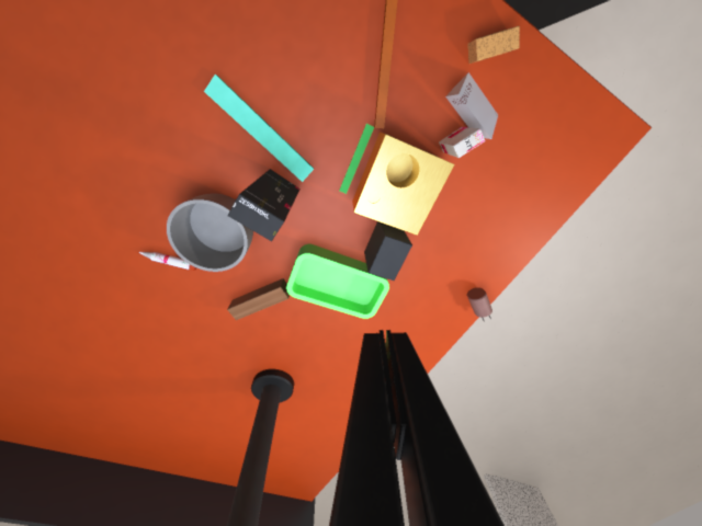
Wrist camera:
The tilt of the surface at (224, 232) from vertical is 90 degrees.
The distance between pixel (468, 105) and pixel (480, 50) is 6.1 cm.
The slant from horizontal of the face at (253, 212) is 1 degree.
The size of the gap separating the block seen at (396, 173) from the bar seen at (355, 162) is 1.0 cm.
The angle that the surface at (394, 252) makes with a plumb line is 90 degrees.
